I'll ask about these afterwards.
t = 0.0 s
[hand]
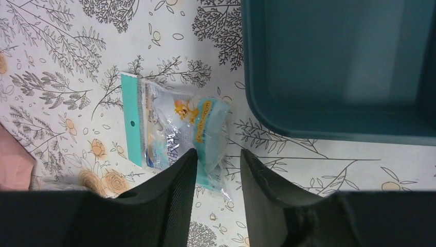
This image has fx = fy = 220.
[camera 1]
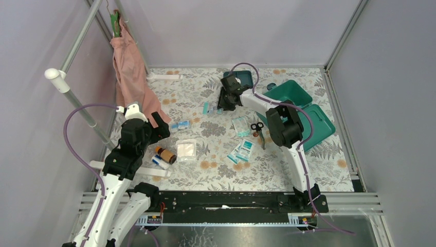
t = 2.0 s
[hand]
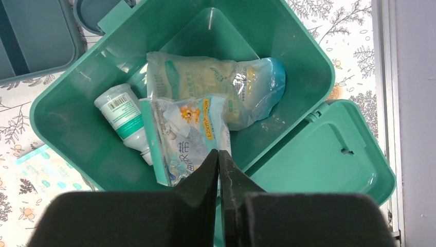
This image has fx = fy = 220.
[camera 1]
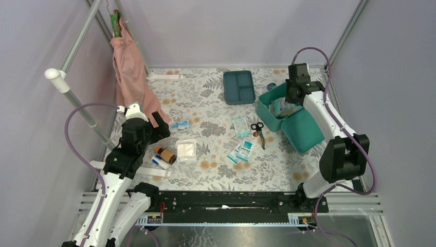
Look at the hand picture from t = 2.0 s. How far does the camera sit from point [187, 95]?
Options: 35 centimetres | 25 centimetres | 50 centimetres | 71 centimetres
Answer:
25 centimetres
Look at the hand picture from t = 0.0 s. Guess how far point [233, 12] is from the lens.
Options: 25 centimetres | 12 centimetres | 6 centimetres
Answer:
12 centimetres
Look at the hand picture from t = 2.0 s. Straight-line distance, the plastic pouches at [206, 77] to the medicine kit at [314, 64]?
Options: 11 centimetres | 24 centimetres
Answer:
11 centimetres
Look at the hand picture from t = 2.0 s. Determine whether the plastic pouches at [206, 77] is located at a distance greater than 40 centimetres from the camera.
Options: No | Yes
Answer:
No
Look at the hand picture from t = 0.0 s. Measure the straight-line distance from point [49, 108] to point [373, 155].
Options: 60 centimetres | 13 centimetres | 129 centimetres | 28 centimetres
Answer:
28 centimetres
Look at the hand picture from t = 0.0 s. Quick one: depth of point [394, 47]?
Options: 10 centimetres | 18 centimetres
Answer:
10 centimetres
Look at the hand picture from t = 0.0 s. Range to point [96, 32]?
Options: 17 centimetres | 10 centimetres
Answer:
17 centimetres
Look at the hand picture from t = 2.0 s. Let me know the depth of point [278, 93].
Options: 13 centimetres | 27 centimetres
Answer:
27 centimetres
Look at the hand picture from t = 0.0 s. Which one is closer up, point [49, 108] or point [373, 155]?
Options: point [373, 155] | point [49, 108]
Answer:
point [373, 155]
